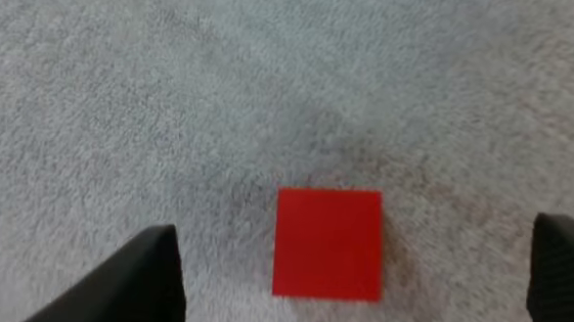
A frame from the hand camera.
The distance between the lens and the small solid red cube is 8.3 inches.
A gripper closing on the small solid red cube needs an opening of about 1.4 inches.
